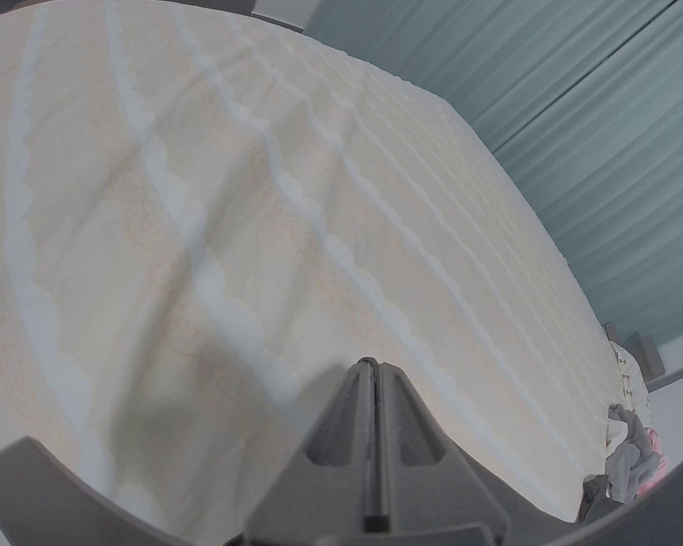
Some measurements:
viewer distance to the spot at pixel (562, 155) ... 85.8 centimetres.
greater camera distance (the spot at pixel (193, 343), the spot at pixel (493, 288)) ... The spot at pixel (493, 288).
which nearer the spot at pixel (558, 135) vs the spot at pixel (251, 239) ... The spot at pixel (251, 239).
